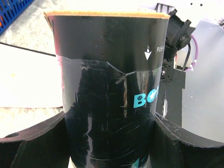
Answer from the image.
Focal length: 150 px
How far are the pincers' tips from the slim black tube at <110, 95>?

approx. 7.8 centimetres

